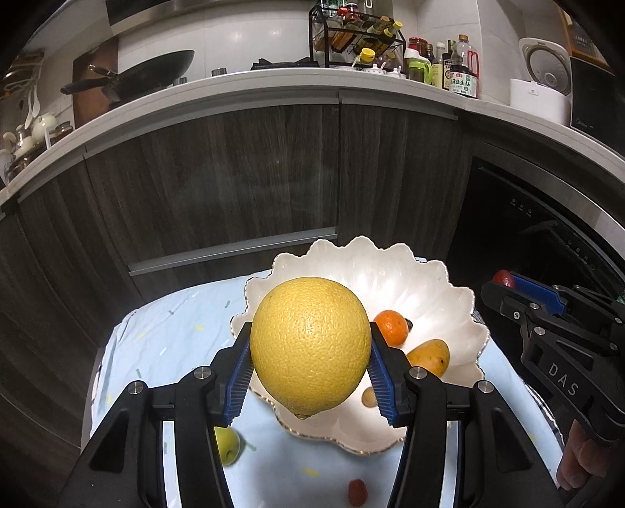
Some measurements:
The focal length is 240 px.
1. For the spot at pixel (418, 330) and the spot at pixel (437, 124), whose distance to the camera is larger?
the spot at pixel (437, 124)
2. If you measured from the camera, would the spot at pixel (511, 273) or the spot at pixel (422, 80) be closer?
the spot at pixel (511, 273)
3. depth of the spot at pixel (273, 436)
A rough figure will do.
8 in
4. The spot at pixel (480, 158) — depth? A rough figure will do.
19 in
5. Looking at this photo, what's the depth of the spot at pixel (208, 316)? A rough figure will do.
13 in
